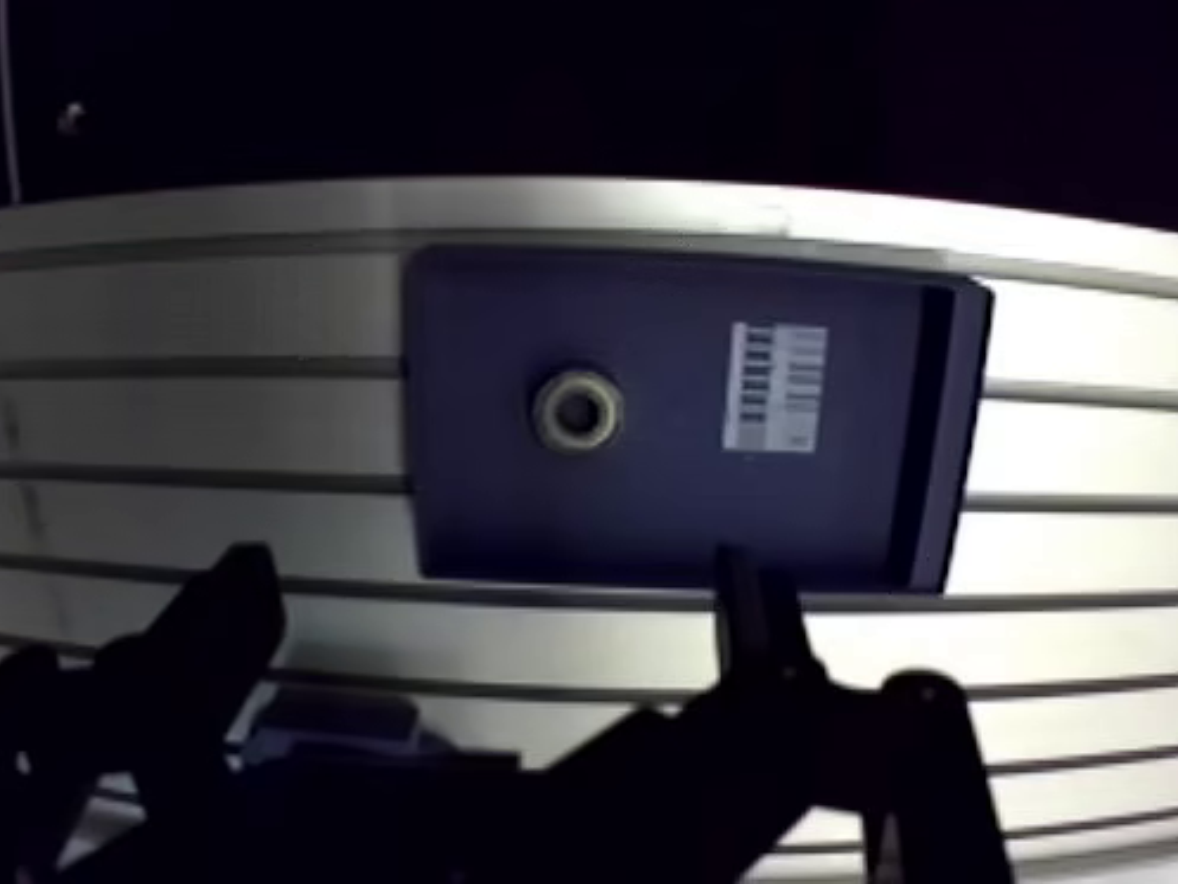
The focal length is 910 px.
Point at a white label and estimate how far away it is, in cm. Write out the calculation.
Location: (776, 349)
Edges: (769, 450), (780, 325)
Span in the image = √((780 − 769)² + (450 − 325)²) = 125 px
True span ≈ 4.9 cm
Distance from the camera = focal length × true span / span in the image = 910 × 4.9 / 125 = 35.7 cm
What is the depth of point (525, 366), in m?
0.34
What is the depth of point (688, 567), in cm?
37.1
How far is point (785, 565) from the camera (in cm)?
37.2
